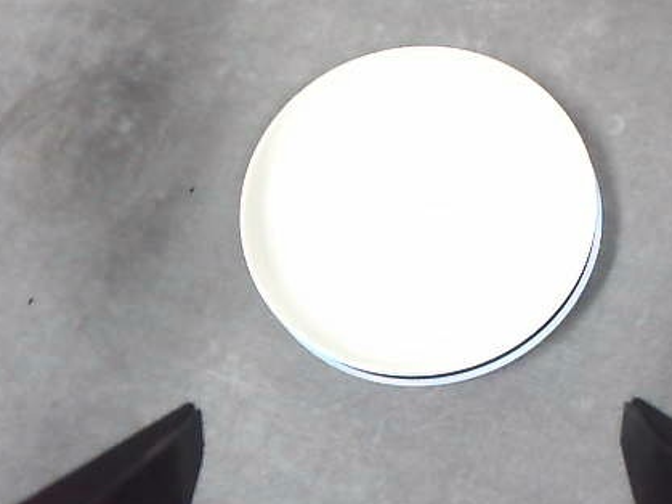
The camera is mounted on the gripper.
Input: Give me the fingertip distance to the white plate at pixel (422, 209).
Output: About 32.4 cm.
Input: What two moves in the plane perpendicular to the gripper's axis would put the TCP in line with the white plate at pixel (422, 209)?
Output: Right: 0.6 cm and down: 6.4 cm.
